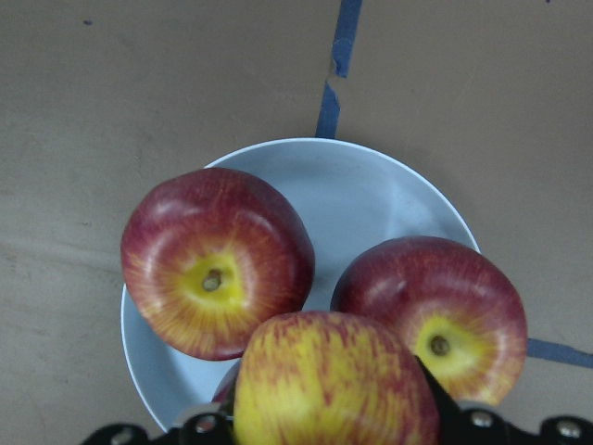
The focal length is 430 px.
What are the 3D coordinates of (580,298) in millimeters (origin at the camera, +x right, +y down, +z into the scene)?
(152, 40, 230)

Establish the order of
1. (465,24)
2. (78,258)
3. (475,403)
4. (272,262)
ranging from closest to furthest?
1. (475,403)
2. (272,262)
3. (465,24)
4. (78,258)

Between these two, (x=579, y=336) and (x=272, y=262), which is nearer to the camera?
(x=272, y=262)

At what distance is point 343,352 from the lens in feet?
0.387

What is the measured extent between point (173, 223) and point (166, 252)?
0.036 feet

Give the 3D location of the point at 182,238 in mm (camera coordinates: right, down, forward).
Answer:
(-42, 5, 157)

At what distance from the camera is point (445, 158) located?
22.1 centimetres

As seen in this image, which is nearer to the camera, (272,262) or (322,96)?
(272,262)

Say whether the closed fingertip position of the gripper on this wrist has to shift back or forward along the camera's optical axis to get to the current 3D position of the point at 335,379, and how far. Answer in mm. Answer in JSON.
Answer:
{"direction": "back", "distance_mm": 48}

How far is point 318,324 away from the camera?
0.413 feet

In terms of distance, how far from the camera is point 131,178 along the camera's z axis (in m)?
0.226

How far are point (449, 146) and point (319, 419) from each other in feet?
0.528

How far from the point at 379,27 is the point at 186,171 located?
121mm

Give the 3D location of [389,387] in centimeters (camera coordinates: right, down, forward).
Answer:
(2.4, 4.3, 11.3)

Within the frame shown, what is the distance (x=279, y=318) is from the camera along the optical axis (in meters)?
0.134

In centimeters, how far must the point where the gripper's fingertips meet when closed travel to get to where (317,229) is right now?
8.2

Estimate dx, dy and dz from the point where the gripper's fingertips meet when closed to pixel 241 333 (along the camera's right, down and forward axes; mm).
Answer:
(-33, -17, 2)

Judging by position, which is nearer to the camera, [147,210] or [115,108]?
[147,210]

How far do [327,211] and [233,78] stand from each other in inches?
3.25

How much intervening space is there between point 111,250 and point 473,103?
204 mm

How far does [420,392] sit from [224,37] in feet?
0.603

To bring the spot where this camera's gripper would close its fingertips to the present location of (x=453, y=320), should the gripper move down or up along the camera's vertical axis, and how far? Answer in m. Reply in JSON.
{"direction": "up", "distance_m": 0.022}

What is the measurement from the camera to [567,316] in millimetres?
231

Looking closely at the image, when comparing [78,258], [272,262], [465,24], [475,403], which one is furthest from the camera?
[78,258]

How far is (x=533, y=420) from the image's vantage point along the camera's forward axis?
0.240 m

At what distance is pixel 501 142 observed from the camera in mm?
219

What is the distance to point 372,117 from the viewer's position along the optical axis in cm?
21.9
